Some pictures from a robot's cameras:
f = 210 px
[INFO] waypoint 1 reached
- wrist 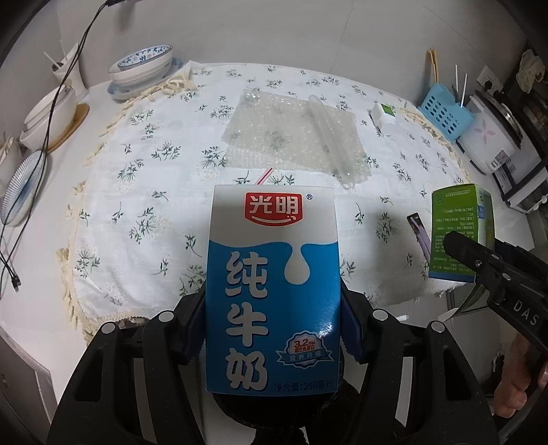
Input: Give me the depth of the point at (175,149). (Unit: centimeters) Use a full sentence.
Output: The range from the camera to the point at (175,149) is 27.8 centimetres.
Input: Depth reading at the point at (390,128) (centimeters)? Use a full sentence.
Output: The depth of the point at (390,128) is 34.9 centimetres.
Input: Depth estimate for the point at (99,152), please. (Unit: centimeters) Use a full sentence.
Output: From the lens, the point at (99,152) is about 25.3 centimetres away.
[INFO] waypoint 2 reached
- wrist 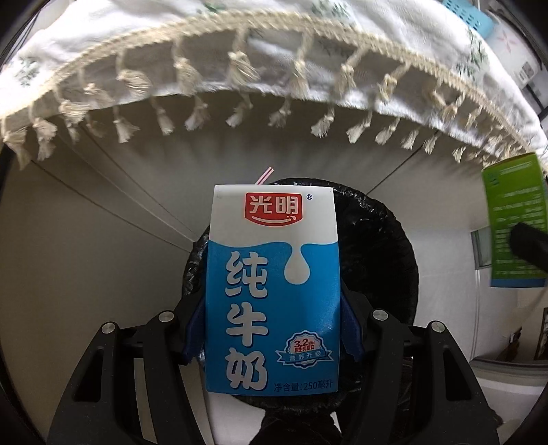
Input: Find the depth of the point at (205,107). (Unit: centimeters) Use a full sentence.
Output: The point at (205,107) has a depth from the camera of 12.5 centimetres.
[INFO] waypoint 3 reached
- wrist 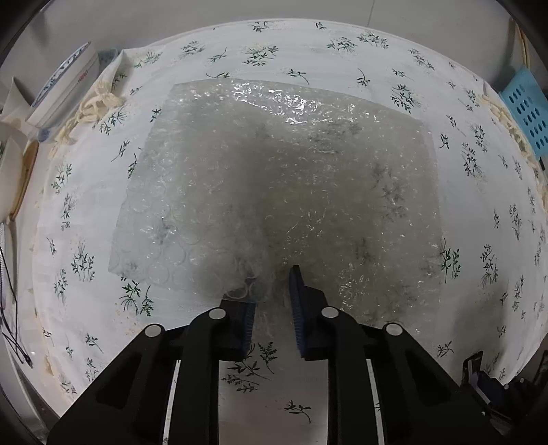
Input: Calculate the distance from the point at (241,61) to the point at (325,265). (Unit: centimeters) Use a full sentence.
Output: Measured in 3D, the distance from the point at (241,61) to the point at (325,265) is 21.8 centimetres.
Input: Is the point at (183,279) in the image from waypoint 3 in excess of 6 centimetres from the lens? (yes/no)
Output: yes
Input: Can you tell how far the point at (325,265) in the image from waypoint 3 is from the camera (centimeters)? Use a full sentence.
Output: The distance between the lens and the point at (325,265) in the image from waypoint 3 is 13.0 centimetres.
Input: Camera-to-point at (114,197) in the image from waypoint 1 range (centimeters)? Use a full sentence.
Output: The point at (114,197) in the image from waypoint 1 lies at roughly 23.1 centimetres from the camera.
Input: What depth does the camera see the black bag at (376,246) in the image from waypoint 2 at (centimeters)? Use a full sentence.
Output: Measured from the camera, the black bag at (376,246) in the image from waypoint 2 is 27.4 centimetres away.
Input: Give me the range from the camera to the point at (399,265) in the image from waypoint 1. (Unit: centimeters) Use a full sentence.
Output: In camera coordinates, the point at (399,265) in the image from waypoint 1 has a depth of 24.6 centimetres.
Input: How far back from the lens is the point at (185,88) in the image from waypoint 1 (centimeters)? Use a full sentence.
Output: The point at (185,88) in the image from waypoint 1 is at a depth of 33.9 centimetres.
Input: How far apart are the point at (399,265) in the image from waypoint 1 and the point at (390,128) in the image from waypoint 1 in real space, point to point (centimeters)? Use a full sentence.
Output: The actual distance between the point at (399,265) in the image from waypoint 1 and the point at (390,128) in the image from waypoint 1 is close to 28.0 centimetres.
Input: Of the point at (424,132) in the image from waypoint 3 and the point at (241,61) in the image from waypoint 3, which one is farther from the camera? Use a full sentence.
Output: Of the point at (241,61) in the image from waypoint 3 and the point at (424,132) in the image from waypoint 3, the more distant from the viewpoint is the point at (241,61) in the image from waypoint 3.
